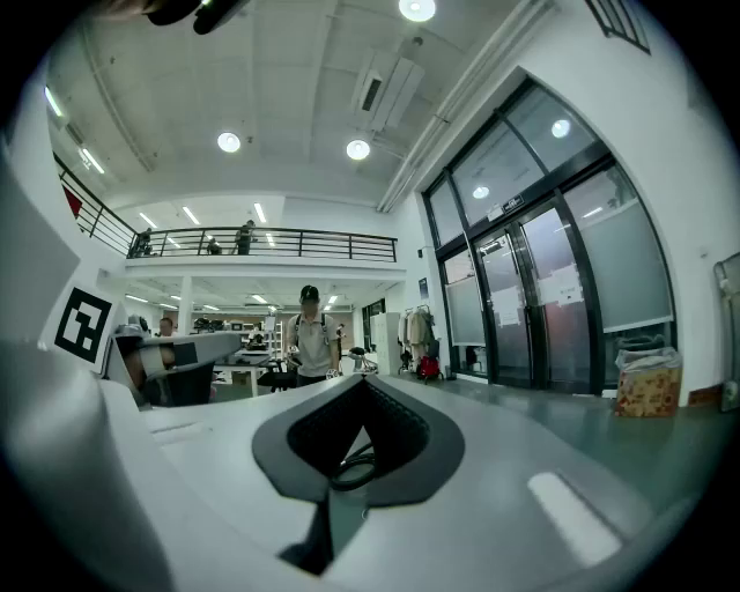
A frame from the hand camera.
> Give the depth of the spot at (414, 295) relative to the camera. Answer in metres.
4.148
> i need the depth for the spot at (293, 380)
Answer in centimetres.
202.4
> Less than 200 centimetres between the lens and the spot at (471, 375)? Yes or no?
No
